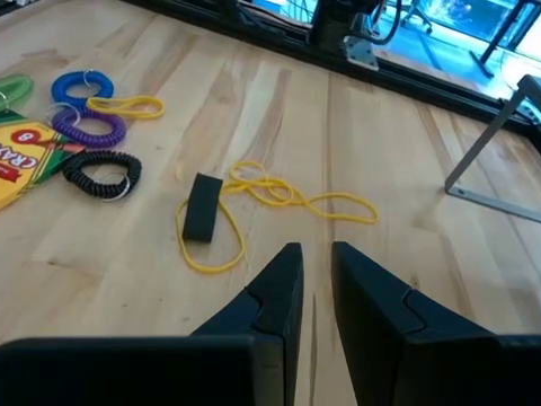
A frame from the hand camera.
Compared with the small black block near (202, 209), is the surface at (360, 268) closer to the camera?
Yes.
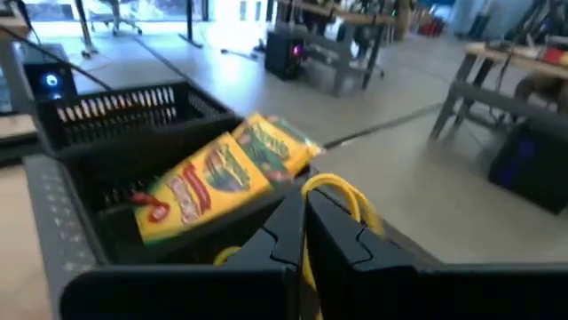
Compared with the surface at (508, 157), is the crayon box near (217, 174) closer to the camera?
Yes.
